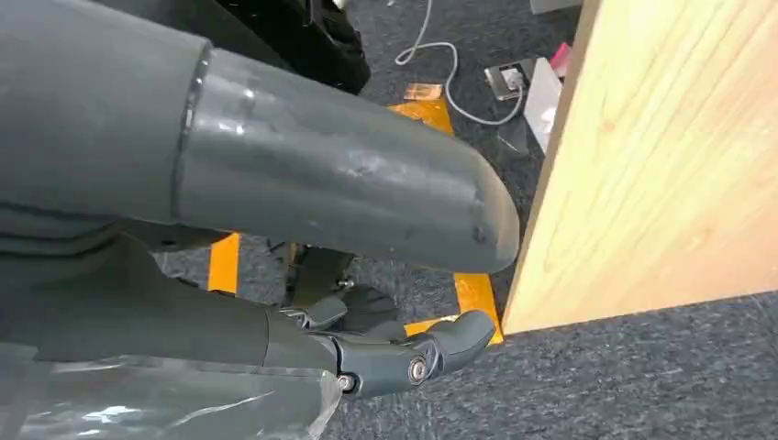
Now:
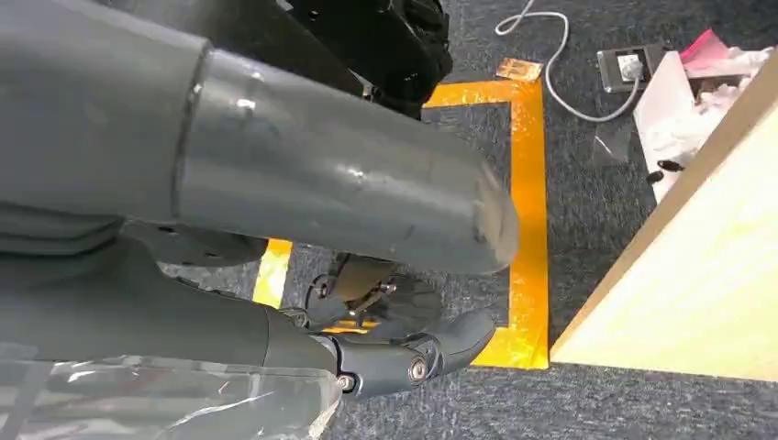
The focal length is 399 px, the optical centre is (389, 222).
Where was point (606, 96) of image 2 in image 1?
[500, 104]
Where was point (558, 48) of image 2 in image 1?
[452, 70]
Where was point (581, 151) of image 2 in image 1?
[489, 151]
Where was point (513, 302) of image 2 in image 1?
[459, 291]
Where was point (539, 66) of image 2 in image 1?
[439, 86]
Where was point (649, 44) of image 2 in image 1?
[523, 59]
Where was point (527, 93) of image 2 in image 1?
[434, 109]
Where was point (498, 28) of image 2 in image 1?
[398, 60]
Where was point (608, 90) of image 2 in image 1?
[500, 98]
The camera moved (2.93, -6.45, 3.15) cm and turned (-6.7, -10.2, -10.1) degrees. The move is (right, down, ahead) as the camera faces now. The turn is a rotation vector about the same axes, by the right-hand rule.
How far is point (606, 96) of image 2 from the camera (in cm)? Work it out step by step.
Same point in image 1: (500, 104)
Lens distortion: small
With the camera's turn undone = (500, 104) rotated by (6.7, 10.2, 10.1) degrees = (614, 71)
Parallax in y = 71 - 96 = -25 px
Pixels from centre = 71 - 222 = -151 px
Depth = (focal length * move down - pixels from centre * move ahead) / parallax = (399 * (-6.45) - (-151) * 3.15) / (-25) = (-2573.55 - (-475.65)) / (-25) = -2097.9 / (-25) = 83.9 cm
